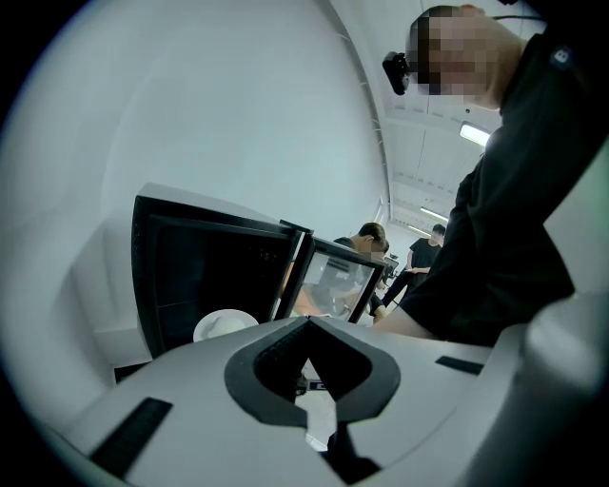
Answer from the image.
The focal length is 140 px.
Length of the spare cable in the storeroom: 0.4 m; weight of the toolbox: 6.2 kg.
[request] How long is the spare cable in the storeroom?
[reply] The spare cable is 0.4 m long.
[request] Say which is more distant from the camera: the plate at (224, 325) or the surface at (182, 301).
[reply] The surface at (182, 301).
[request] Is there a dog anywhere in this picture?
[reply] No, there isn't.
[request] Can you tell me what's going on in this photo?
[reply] A fisheye view past a dark gripper shows a black box-like appliance with its door open and a round white item at its opening, while a person in dark clothes leans in from the right and others are in the background.
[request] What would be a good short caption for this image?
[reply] Gripper's view of an open black appliance
